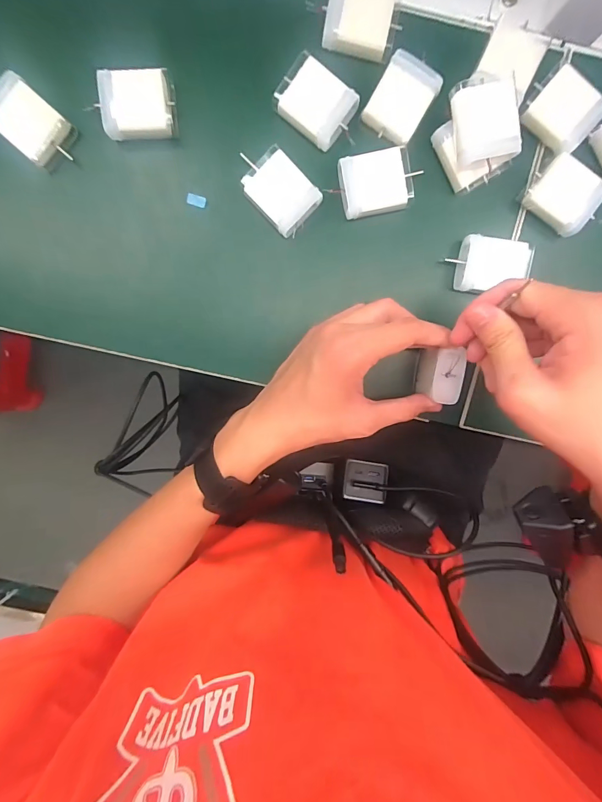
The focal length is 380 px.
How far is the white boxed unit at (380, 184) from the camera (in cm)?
28.7
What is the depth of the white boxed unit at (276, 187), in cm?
28.9
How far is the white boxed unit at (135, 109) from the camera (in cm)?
27.9
